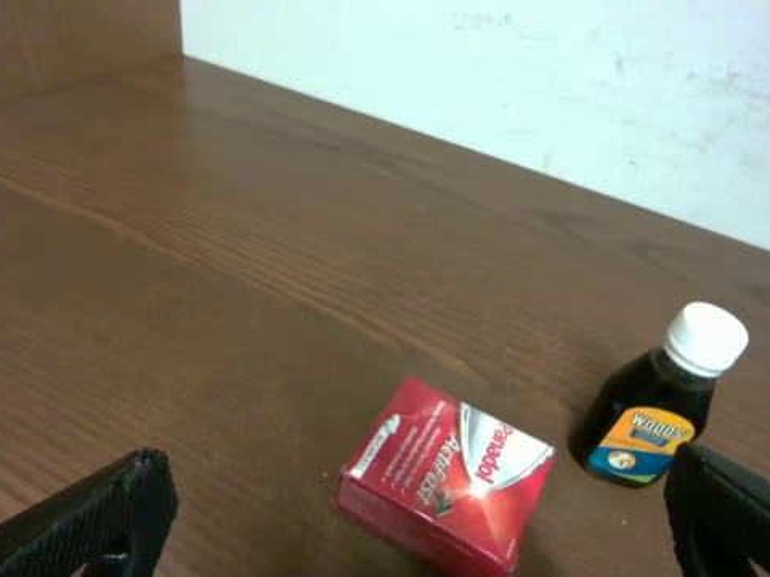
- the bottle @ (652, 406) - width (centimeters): 4.7
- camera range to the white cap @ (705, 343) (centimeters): 23.1
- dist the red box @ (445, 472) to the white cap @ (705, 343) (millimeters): 131
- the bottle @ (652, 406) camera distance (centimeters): 25.4
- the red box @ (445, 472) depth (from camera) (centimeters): 24.1
